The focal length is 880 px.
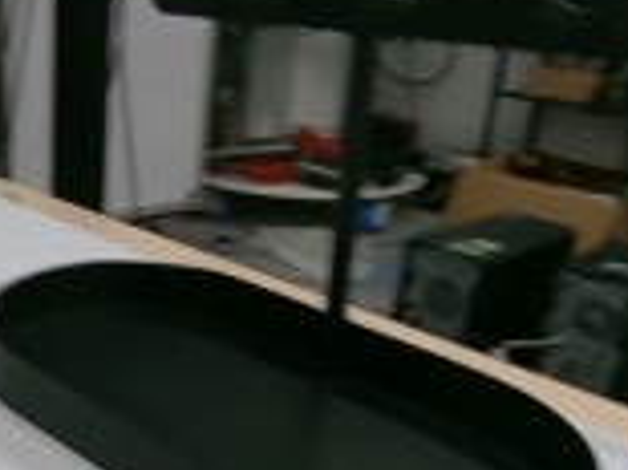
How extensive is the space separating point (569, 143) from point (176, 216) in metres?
1.397

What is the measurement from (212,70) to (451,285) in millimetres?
1654

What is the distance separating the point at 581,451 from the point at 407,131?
3.346 m

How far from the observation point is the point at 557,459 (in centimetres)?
37.6

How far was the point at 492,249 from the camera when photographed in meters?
1.789

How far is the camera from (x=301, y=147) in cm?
322.9

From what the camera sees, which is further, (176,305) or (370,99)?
(176,305)

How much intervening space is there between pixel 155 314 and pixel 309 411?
13.0 cm

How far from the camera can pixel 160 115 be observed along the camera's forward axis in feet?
9.441

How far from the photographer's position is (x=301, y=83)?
11.358 feet

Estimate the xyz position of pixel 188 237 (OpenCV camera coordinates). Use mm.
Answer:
(-420, 6, 2912)

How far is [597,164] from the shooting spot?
3314mm

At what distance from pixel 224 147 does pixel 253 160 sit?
0.645 ft

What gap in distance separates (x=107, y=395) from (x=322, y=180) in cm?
279.5

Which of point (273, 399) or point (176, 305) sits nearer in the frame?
point (273, 399)

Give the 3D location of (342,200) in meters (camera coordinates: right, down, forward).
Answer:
(0.011, -0.015, 0.415)

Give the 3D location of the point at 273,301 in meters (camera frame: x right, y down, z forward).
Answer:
(-0.023, 0.036, 0.476)

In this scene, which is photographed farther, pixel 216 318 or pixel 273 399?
pixel 216 318

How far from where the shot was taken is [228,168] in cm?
313.4

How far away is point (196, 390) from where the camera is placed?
0.420 m

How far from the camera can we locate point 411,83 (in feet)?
12.247
